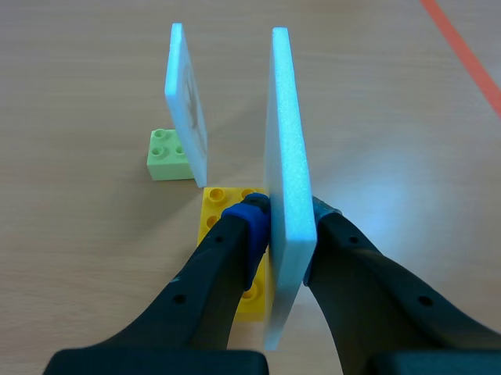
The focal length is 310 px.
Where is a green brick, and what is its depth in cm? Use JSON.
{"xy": [169, 153], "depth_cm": 19.7}
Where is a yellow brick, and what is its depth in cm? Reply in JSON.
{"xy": [209, 209], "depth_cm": 17.6}
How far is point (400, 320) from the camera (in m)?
0.064
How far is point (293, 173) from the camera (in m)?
0.084
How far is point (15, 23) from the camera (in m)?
0.300
